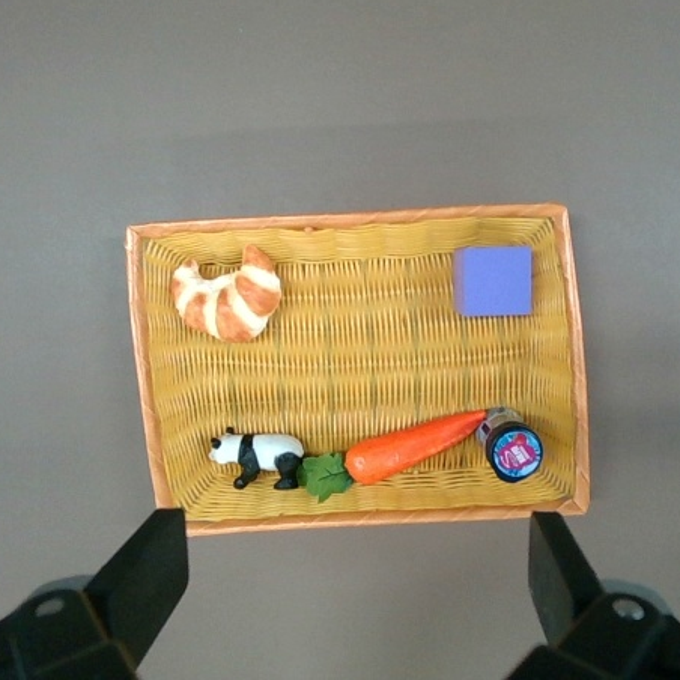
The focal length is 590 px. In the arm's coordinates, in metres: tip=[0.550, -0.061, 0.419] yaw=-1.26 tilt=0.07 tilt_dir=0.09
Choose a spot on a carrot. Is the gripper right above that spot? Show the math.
Carrot: pixel (414, 443)
Where the gripper would land: (378, 381)
Gap right in the image ≈ 0.034 m
Gap up in the image ≈ -0.057 m
Image right, in the arm's axes = (cos(yaw), sin(yaw)) = (cos(-1.26), sin(-1.26)) = (0.306, -0.952)
Image up, in the arm's axes = (-sin(yaw), cos(yaw)) = (0.952, 0.306)
Move = gap right × image right + gap up × image up = 0.034 × (0.306, -0.952) + (-0.057) × (0.952, 0.306) = (-0.044, -0.050) m
Goal = tip + move = (0.550, -0.061) + (-0.044, -0.050) = (0.506, -0.111) m
Distance to move = √((-0.044)² + (-0.050)²) = 0.067 m
Lined up (within 0.02 m)? 0.067 ≥ 0.02, so no
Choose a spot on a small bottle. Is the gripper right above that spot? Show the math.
Small bottle: pixel (513, 452)
Where the gripper would land: (378, 381)
Gap right in the image ≈ 0.117 m
Gap up in the image ≈ -0.053 m
Image right, in the arm's axes = (cos(yaw), sin(yaw)) = (cos(-1.26), sin(-1.26)) = (0.306, -0.952)
Image up, in the arm's axes = (-sin(yaw), cos(yaw)) = (0.952, 0.306)
Move = gap right × image right + gap up × image up = 0.117 × (0.306, -0.952) + (-0.053) × (0.952, 0.306) = (-0.015, -0.128) m
Goal = tip + move = (0.550, -0.061) + (-0.015, -0.128) = (0.535, -0.189) m
Distance to move = √((-0.015)² + (-0.128)²) = 0.129 m
Lined up (within 0.02 m)? 0.129 ≥ 0.02, so no
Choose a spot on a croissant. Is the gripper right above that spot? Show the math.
Croissant: pixel (227, 294)
Where the gripper would land: (378, 381)
Gap right in the image ≈ -0.135 m
Gap up in the image ≈ 0.087 m
Image right, in the arm's axes = (cos(yaw), sin(yaw)) = (cos(-1.26), sin(-1.26)) = (0.306, -0.952)
Image up, in the arm's axes = (-sin(yaw), cos(yaw)) = (0.952, 0.306)
Move = gap right × image right + gap up × image up = -0.135 × (0.306, -0.952) + 0.087 × (0.952, 0.306) = (0.042, 0.155) m
Goal = tip + move = (0.550, -0.061) + (0.042, 0.155) = (0.592, 0.094) m
Distance to move = √(0.042² + 0.155²) = 0.161 m
Lined up (within 0.02 m)? 0.161 ≥ 0.02, so no
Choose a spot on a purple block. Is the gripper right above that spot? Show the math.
Purple block: pixel (494, 282)
Where the gripper would land: (378, 381)
Gap right in the image ≈ 0.105 m
Gap up in the image ≈ 0.093 m
Image right, in the arm's axes = (cos(yaw), sin(yaw)) = (cos(-1.26), sin(-1.26)) = (0.306, -0.952)
Image up, in the arm's axes = (-sin(yaw), cos(yaw)) = (0.952, 0.306)
Move = gap right × image right + gap up × image up = 0.105 × (0.306, -0.952) + 0.093 × (0.952, 0.306) = (0.121, -0.072) m
Goal = tip + move = (0.550, -0.061) + (0.121, -0.072) = (0.671, -0.133) m
Distance to move = √(0.121² + (-0.072)²) = 0.141 m
Lined up (within 0.02 m)? 0.141 ≥ 0.02, so no
